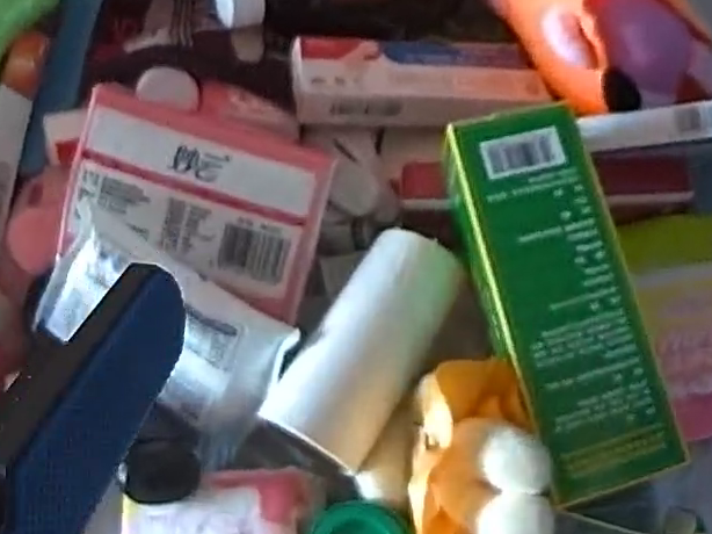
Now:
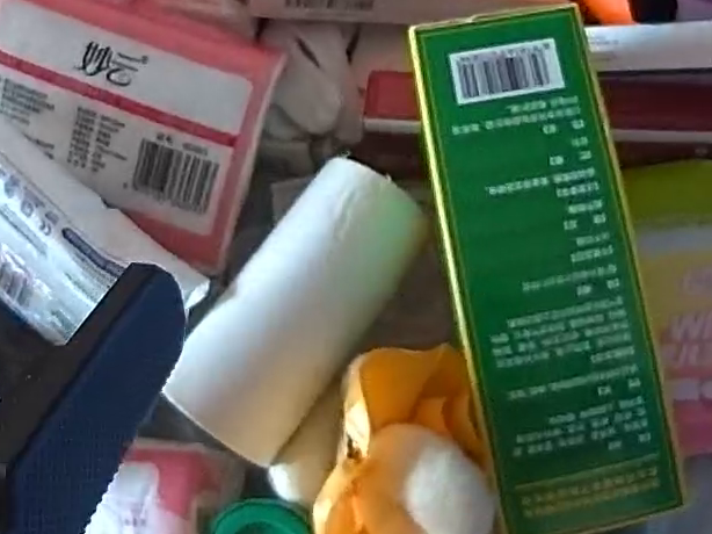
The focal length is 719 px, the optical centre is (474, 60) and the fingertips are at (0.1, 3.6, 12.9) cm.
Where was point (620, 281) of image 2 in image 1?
[620, 297]
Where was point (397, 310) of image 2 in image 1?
[446, 340]
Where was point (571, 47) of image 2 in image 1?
[568, 132]
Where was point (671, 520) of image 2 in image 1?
[678, 482]
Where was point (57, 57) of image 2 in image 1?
[150, 158]
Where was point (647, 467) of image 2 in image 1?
[655, 432]
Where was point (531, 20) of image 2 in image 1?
[534, 115]
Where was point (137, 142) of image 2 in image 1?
[222, 225]
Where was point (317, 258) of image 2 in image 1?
[384, 303]
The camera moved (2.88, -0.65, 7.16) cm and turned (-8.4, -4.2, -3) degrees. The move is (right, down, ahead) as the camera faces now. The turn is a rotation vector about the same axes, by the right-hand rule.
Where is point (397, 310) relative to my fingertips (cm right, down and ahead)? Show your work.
Same point in image 1: (446, 340)
Lens distortion: significant, but it mostly cancels in the depth
Without the rotation = (446, 340) rotated by (8.4, 4.2, 3) degrees = (488, 224)
Disparity in x = 488 − 397 = 91 px
Pixels from centre = 488 − 474 = 14 px
Depth = (focal length × move right − pixels from centre × move ahead) ÷ disparity = (719 × 2.88 − 14 × 7.16) ÷ 91 = (2070.72 − 100.24) ÷ 91 = 1970.48 ÷ 91 = 21.7 cm
Right of the camera ≈ -2.4 cm
Down from the camera ≈ 7.9 cm
Offset = (right, down, depth) − fingertips = (-2.4, 7.9, 21.7) − (0.1, 3.6, 12.9) = (-2.5, 4.3, 8.8) cm
Would closing now pinch that exact spot? no
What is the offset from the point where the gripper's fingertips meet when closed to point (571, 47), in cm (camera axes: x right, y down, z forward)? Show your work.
Same point in image 1: (568, 132)
Lens distortion: small
Without the rotation = (568, 132) rotated by (8.4, 4.2, 3) degrees = (621, 33)
Disparity in x = 621 − 571 = 50 px
Pixels from centre = 621 − 474 = 147 px
Depth = (focal length × move right − pixels from centre × move ahead) ÷ disparity = (719 × 2.88 − 147 × 7.16) ÷ 50 = (2070.72 − 1052.52) ÷ 50 = 1018.2 ÷ 50 = 20.4 cm
Right of the camera = (x − centre x) × depth ÷ focal length = (571 − 474) × 20.4 ÷ 719 = 2.8 cm
Down from the camera = (y − centre y) × depth ÷ focal length = (47 − 60) × 20.4 ÷ 719 = -0.4 cm
Offset = (right, down, depth) − fingertips = (2.8, -0.4, 20.4) − (0.1, 3.6, 12.9) = (2.7, -4.0, 7.5) cm
Would closing now pinch that exact spot? no
